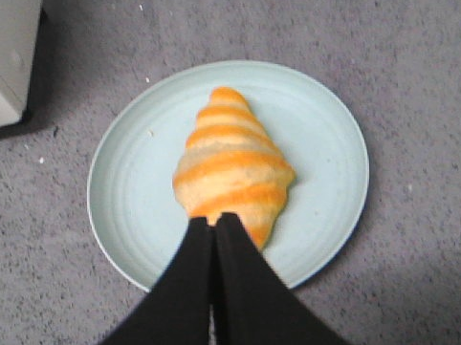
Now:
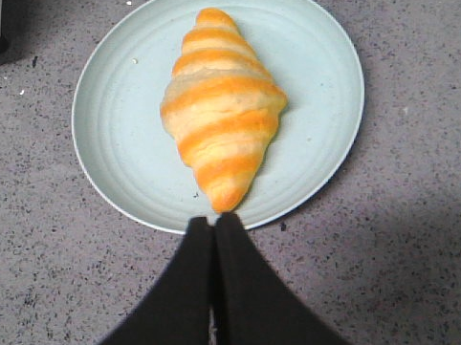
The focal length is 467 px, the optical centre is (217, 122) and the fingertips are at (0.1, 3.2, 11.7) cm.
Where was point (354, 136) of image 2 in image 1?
[360, 211]
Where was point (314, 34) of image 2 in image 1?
[320, 113]
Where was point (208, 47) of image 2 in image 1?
[221, 122]
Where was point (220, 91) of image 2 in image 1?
[230, 164]
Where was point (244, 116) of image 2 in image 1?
[253, 188]
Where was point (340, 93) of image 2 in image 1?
[345, 169]
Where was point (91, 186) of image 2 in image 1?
[101, 254]
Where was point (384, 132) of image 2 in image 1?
[390, 208]
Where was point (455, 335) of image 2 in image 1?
out of view
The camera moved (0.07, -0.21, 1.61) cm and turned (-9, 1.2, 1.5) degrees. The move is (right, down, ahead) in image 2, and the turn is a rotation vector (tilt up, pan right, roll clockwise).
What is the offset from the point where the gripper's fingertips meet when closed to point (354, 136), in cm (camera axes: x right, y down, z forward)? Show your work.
In image 1: (360, 211)
Lens distortion: small
Without the rotation = (360, 211) rotated by (9, -1.2, -1.5) degrees = (348, 133)
Parallax in x = 348 - 354 = -6 px, too small to triangulate
Depth by eye: about 28.2 cm
Right of the camera = (x - centre x) * depth / focal length = (354 - 217) * 28.2 / 467 = 8.3 cm
Down from the camera = (y - centre y) * depth / focal length = (136 - 122) * 28.2 / 467 = 0.8 cm
From the fingertips = (right, down, depth) - fingertips = (8.3, 0.8, 28.2) - (0.1, 3.2, 11.7) = (8.2, -2.4, 16.5) cm
Between the fingers? no
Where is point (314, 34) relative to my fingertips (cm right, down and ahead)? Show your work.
In image 1: (320, 113)
Lens distortion: small
Without the rotation = (320, 113) rotated by (9, -1.2, -1.5) degrees = (310, 36)
Parallax in x = 310 - 314 = -4 px, too small to triangulate
Depth by eye: about 34.4 cm
Right of the camera = (x - centre x) * depth / focal length = (314 - 217) * 34.4 / 467 = 7.1 cm
Down from the camera = (y - centre y) * depth / focal length = (34 - 122) * 34.4 / 467 = -6.5 cm
From the fingertips = (right, down, depth) - fingertips = (7.1, -6.5, 34.4) - (0.1, 3.2, 11.7) = (7.0, -9.7, 22.7) cm
Between the fingers? no
